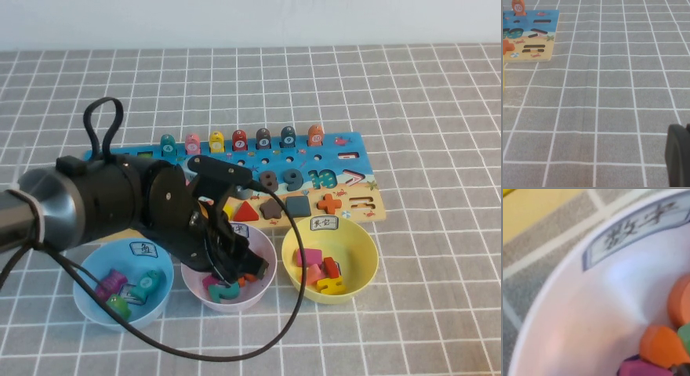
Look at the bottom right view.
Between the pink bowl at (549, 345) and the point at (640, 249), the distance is 43 millimeters.
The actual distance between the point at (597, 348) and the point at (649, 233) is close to 44 millimeters.
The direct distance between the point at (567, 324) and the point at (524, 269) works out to 24 millimeters.
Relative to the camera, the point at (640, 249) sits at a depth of 138 millimeters.
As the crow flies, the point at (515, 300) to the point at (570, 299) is 21 millimeters.
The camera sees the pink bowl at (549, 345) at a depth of 136 millimeters.
